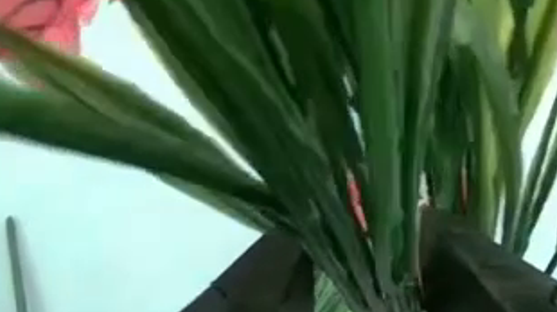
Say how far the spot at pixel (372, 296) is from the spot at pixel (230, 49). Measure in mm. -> 46 mm
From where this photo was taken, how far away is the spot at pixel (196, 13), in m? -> 0.075 m
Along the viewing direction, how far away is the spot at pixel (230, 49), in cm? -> 7.7 cm
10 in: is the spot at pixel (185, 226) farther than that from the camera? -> yes
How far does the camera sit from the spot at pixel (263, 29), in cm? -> 7.7 cm
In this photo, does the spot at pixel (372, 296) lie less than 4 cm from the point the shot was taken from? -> no
